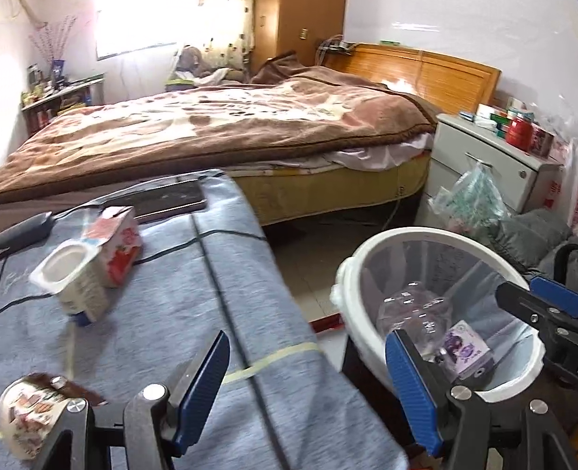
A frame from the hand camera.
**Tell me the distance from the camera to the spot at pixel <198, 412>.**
That's 0.07m.

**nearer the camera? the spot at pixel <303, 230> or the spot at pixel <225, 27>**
Closer: the spot at pixel <303, 230>

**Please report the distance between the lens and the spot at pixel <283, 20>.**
Looks like 1.69m.

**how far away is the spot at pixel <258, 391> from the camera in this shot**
0.18m.

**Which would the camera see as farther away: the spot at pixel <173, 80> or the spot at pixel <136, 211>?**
The more distant is the spot at pixel <173, 80>.

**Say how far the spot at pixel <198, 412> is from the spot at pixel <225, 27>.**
Just about 2.91m.

